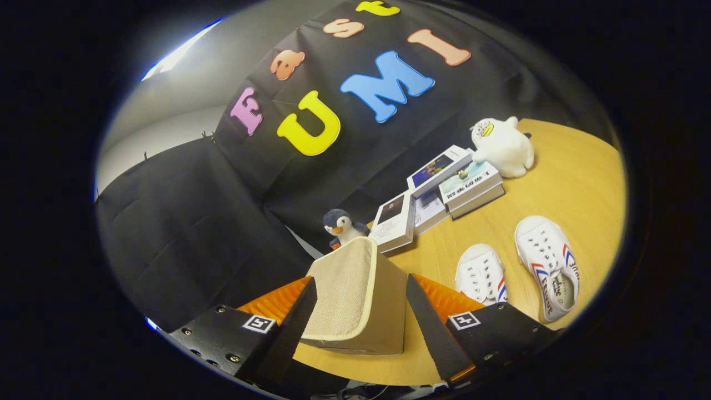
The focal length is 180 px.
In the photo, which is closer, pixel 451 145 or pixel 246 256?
pixel 451 145

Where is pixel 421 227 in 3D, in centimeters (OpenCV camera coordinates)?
(18.5, 7.1, 53.1)

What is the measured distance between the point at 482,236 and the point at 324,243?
3.538 ft

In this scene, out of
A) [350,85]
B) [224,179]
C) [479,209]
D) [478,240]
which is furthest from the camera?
[224,179]

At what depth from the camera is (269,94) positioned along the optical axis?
76.9 cm

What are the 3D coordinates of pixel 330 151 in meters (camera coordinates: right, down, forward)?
(-0.158, -0.327, 0.885)

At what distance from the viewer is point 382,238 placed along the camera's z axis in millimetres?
543

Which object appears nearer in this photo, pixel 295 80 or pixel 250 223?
pixel 295 80

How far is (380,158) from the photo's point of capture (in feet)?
2.758

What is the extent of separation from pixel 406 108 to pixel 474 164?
43.7 centimetres

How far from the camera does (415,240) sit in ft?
1.729

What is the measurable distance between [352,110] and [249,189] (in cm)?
90.9

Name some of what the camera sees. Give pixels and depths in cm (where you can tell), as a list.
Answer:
- white plush duck toy (502, 145): 32.6 cm
- beige woven-fabric storage box (358, 300)
- small grey-and-white plush penguin (341, 226): 64.2 cm

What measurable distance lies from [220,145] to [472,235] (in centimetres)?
165.9

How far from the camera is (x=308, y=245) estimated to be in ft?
4.212

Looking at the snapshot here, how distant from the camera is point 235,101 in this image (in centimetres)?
83.1

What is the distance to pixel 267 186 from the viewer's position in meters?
1.109

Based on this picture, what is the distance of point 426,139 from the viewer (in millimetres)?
729
